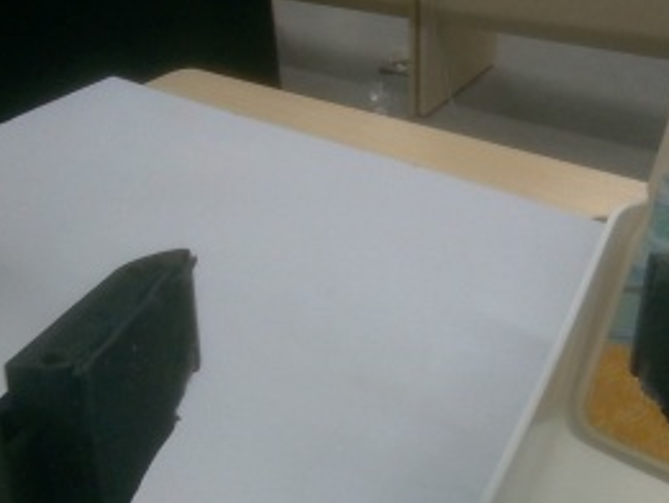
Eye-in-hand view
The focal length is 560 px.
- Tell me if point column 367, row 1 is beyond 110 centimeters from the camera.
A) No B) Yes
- B
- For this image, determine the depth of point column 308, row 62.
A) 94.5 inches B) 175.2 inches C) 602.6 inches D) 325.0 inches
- A
